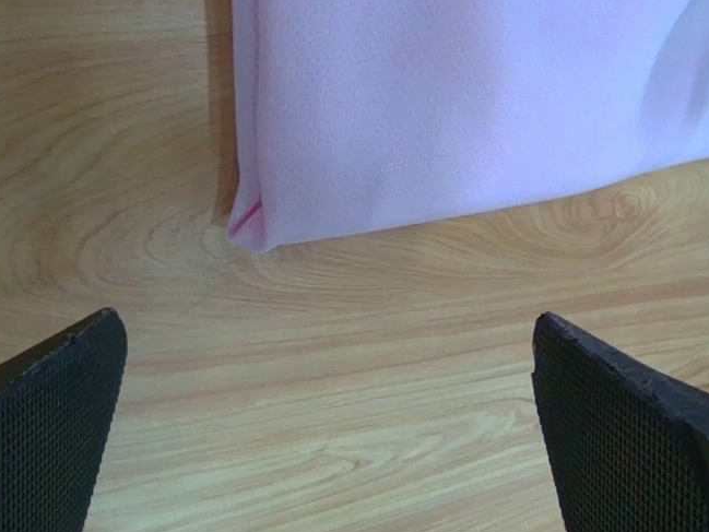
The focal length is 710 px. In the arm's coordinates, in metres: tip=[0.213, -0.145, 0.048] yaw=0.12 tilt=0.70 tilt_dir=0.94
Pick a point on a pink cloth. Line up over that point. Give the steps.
Pink cloth: pixel (521, 1)
Where the gripper would land: (246, 258)
Gap right in the image ≈ 0.069 m
Gap up in the image ≈ 0.062 m
Image right, in the arm's axes = (cos(yaw), sin(yaw)) = (cos(0.12), sin(0.12)) = (0.993, 0.120)
Image up, in the arm's axes = (-sin(yaw), cos(yaw)) = (-0.120, 0.993)
Move = gap right · image right + gap up · image up = 0.069 · (0.993, 0.120) + 0.062 · (-0.120, 0.993) = (0.061, 0.070) m
Target = tip + move = (0.213, -0.145) + (0.061, 0.070) = (0.274, -0.075) m
Distance to move = √(0.061² + 0.070²) = 0.093 m
Already lined up (within 0.02 m)? 0.093 ≥ 0.02, so no
